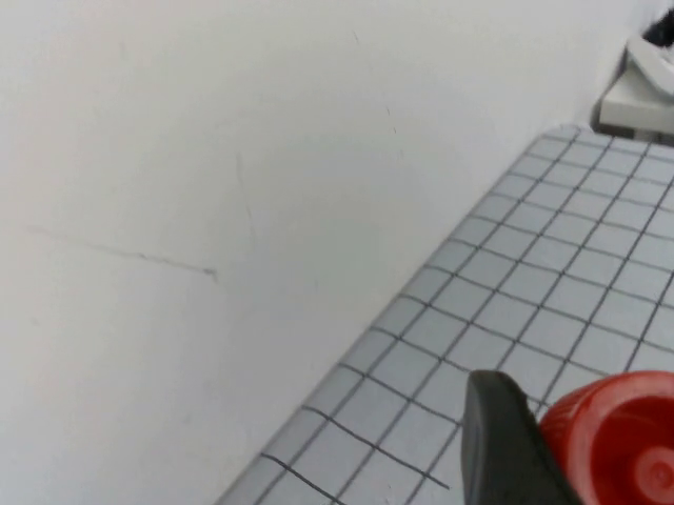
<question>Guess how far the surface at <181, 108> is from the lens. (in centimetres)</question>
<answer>31.6 cm</answer>
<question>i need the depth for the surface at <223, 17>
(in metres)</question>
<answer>0.321 m</answer>
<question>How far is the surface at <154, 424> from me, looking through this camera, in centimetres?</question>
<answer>35.8 cm</answer>
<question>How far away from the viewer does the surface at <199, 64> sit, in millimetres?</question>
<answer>317 mm</answer>
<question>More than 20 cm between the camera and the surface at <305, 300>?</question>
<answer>yes</answer>
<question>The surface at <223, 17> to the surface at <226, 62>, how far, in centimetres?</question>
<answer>2.2 cm</answer>
